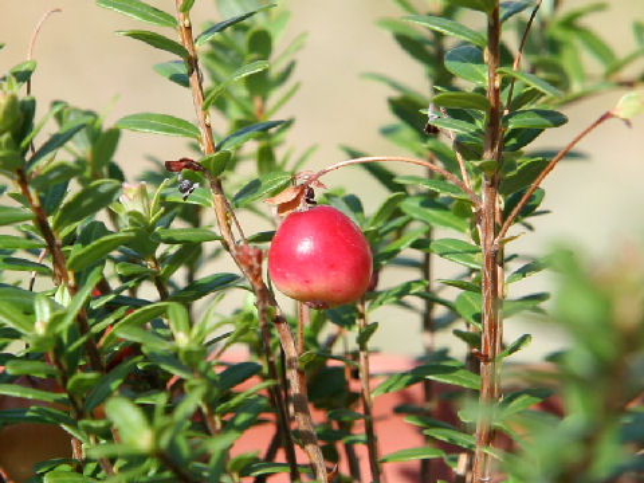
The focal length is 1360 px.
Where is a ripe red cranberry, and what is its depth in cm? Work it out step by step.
Location: (319, 258)
Edges: (277, 231), (366, 286)
Size in the image = √((366 - 277)² + (286 - 231)²) = 105 px
Actual size ≈ 1.5 cm
Distance = focal length × actual size / size in the image = 1360 × 1.5 / 105 = 19.4 cm
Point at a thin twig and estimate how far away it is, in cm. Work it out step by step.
Location: (404, 160)
Edges: (315, 173), (475, 193)
Size in the image = √((475 - 315)² + (193 - 173)²) = 161 px
Actual size ≈ 2.2 cm
Distance = focal length × actual size / size in the image = 1360 × 2.2 / 161 = 18.6 cm
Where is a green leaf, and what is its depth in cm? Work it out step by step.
Location: (158, 125)
Edges: (118, 120), (199, 132)
Size in the image = √((199 - 118)² + (132 - 120)²) = 82 px
Actual size ≈ 1.2 cm
Distance = focal length × actual size / size in the image = 1360 × 1.2 / 82 = 19.9 cm
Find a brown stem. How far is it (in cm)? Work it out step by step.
Location: (59, 267)
Edges: (19, 168), (102, 369)
Size in the image = √((102 - 19)² + (369 - 168)²) = 217 px
Actual size ≈ 3.0 cm
Distance = focal length × actual size / size in the image = 1360 × 3.0 / 217 = 18.8 cm
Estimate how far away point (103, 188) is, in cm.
18.3
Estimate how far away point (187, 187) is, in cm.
20.6
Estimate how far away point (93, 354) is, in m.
0.187
